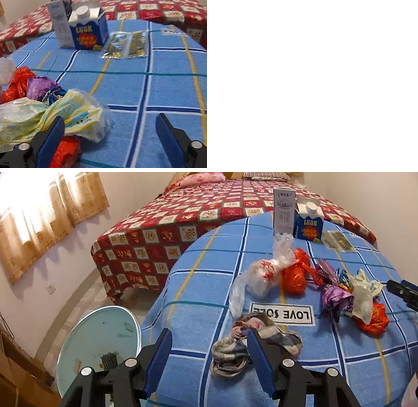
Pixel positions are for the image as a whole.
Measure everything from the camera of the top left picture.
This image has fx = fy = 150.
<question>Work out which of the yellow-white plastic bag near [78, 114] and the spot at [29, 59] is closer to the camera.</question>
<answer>The yellow-white plastic bag near [78, 114].</answer>
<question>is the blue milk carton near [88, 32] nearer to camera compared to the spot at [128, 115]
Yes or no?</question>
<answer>No.</answer>
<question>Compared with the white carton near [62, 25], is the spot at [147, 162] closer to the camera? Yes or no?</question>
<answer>Yes.</answer>
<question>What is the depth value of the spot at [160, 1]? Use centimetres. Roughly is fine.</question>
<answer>63 centimetres.</answer>
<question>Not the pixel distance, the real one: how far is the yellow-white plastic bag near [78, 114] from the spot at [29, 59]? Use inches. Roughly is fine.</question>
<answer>11 inches.</answer>
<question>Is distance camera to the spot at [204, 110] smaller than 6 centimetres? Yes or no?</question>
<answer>No.</answer>
